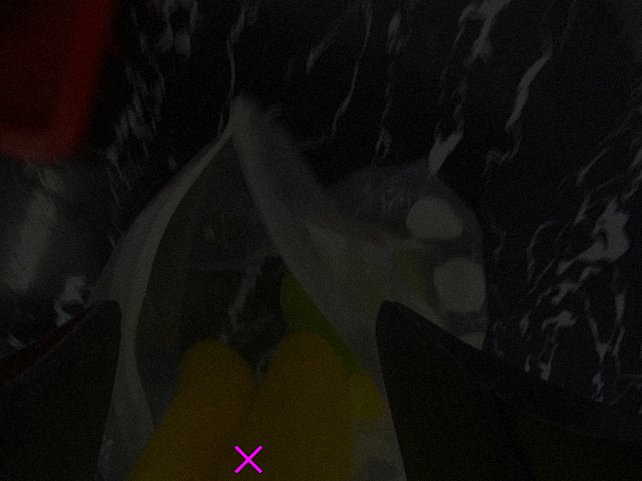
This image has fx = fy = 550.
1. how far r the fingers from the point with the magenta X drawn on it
5.5 cm
